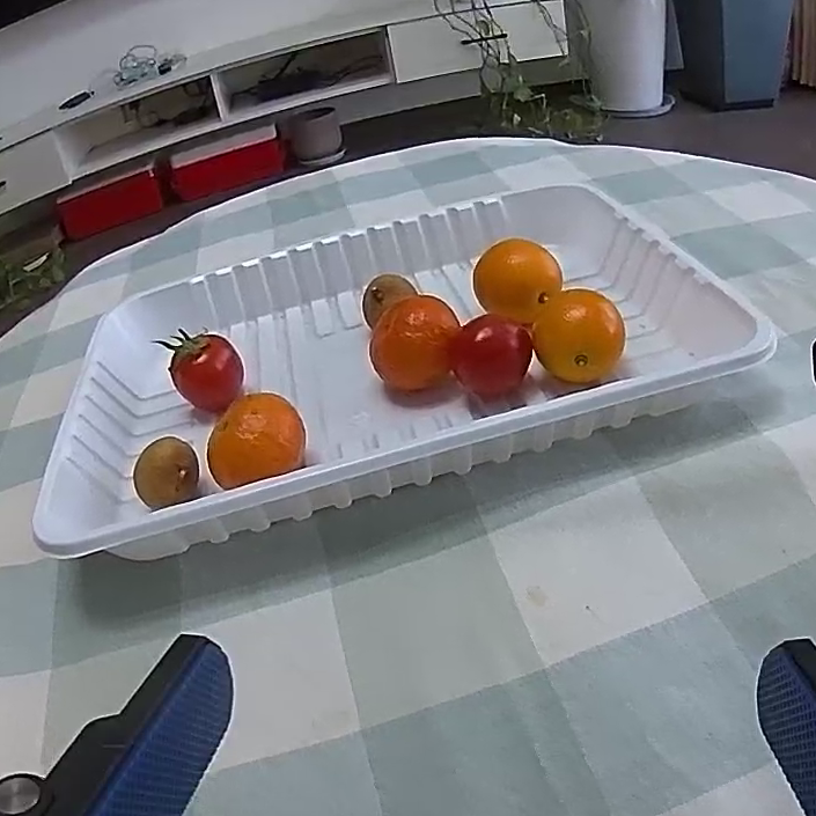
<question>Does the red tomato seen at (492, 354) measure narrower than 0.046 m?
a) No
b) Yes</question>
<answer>b</answer>
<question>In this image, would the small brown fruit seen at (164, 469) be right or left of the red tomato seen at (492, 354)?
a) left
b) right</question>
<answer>a</answer>
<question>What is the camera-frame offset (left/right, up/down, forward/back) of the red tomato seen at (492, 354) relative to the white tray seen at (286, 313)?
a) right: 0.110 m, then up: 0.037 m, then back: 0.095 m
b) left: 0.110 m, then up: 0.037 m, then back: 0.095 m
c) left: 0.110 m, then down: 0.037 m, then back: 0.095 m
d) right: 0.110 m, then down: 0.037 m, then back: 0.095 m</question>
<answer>d</answer>
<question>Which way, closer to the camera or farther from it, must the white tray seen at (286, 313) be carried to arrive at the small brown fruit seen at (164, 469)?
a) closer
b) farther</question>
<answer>a</answer>
